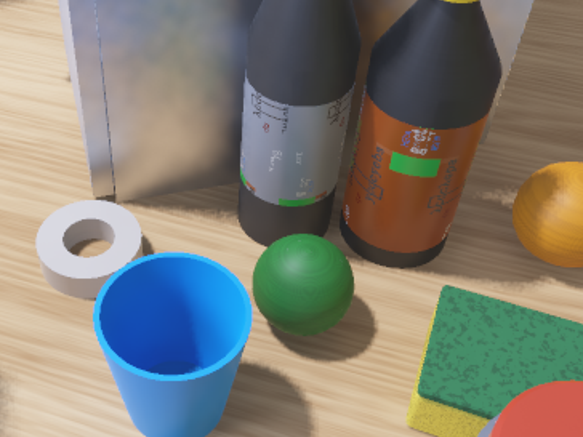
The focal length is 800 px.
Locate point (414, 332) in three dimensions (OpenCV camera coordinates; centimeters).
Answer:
(6.9, 6.5, 47.5)

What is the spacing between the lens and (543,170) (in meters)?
0.504

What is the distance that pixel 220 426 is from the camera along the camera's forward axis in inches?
16.56

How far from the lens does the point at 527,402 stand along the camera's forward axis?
28.5cm

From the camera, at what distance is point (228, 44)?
462 mm

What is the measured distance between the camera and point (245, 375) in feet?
1.455

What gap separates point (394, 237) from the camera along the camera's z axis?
48.7 centimetres

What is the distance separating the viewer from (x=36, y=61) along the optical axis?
624mm

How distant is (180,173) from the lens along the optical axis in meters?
0.524

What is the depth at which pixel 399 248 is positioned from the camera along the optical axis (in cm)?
49.4
